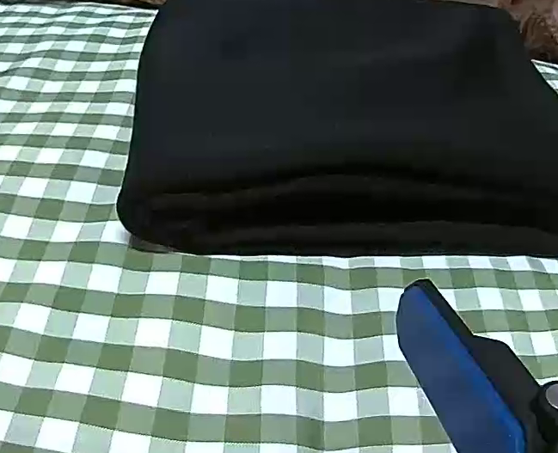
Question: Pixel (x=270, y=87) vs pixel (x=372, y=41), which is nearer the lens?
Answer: pixel (x=270, y=87)

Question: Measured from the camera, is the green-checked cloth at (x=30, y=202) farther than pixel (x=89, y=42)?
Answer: no

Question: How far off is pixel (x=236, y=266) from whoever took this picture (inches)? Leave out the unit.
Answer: 10.4

